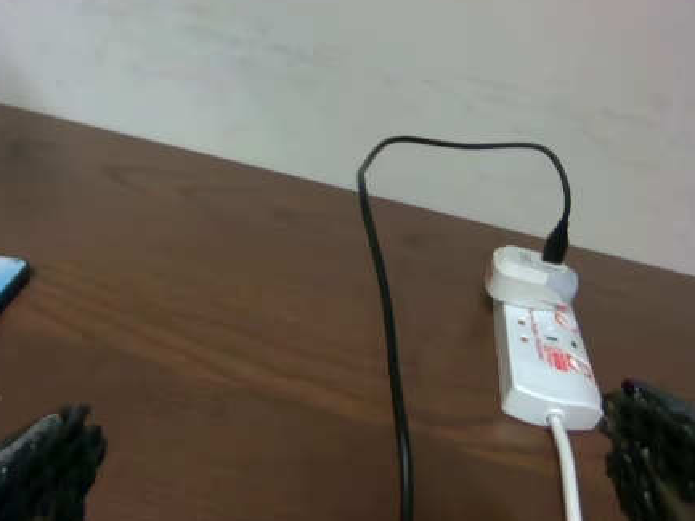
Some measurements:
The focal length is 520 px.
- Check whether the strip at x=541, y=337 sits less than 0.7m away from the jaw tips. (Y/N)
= Y
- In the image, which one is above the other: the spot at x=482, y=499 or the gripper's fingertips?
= the gripper's fingertips
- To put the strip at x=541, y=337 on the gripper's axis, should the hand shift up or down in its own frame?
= down
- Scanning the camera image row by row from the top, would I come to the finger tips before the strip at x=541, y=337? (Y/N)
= N
